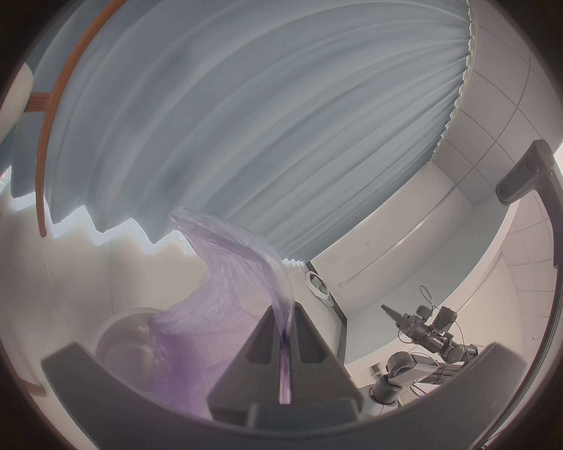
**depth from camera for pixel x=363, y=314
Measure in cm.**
About 157.4 cm.

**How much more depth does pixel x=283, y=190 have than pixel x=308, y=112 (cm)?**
About 23.4 cm.

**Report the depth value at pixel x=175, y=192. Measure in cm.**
About 40.2 cm.

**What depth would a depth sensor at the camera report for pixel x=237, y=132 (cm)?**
About 35.8 cm.

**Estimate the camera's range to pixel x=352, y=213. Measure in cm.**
About 138.1 cm.

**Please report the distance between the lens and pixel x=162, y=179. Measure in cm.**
About 38.2 cm.

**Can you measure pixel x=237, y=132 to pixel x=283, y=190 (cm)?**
About 38.3 cm.

